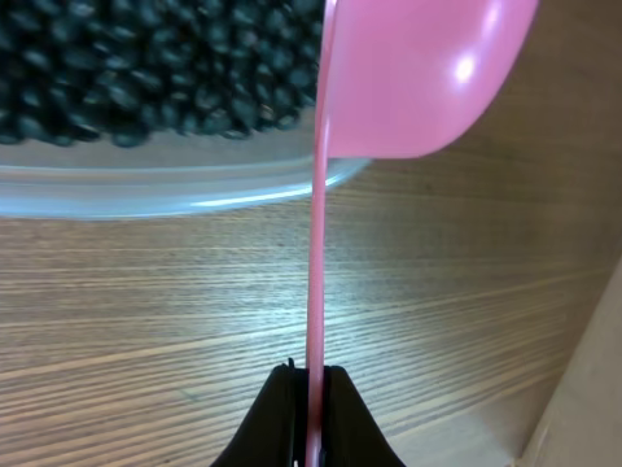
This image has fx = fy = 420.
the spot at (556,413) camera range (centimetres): 50.5
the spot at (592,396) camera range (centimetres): 47.3
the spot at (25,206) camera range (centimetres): 9.9
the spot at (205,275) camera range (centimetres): 21.3
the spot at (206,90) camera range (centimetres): 13.7
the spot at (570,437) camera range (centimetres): 49.3
